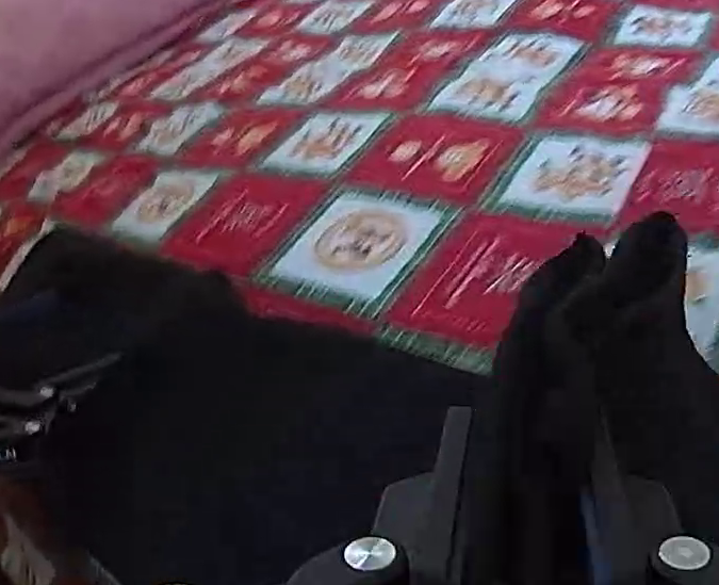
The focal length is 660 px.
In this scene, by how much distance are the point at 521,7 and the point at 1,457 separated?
580mm

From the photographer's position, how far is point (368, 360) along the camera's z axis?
0.917 feet

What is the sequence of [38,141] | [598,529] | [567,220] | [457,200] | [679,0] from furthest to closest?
[38,141] → [679,0] → [457,200] → [567,220] → [598,529]

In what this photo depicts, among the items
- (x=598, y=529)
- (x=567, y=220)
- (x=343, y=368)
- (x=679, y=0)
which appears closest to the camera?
(x=598, y=529)

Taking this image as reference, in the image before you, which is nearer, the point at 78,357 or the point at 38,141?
the point at 78,357

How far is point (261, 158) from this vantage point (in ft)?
1.638

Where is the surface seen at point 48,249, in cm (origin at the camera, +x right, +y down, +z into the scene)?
(-24.2, -2.8, 46.3)

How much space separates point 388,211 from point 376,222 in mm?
11

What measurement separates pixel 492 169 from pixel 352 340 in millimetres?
173

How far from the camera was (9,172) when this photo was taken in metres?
0.692

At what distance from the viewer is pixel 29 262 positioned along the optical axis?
18.38 inches

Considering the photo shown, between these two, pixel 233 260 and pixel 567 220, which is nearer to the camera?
pixel 567 220

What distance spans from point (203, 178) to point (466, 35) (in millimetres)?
278

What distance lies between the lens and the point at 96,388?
0.952 feet

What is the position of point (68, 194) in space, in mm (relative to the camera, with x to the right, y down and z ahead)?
(-281, -86, 576)

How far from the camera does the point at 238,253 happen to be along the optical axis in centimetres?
41.0

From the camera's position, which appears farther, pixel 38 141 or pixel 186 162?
pixel 38 141

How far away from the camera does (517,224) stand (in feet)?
1.175

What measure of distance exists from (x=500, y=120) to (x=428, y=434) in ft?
0.907

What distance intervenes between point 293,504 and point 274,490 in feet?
0.038

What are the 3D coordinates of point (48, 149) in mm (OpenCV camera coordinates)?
(-372, -156, 694)

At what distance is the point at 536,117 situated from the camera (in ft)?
1.443

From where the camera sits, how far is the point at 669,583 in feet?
0.225
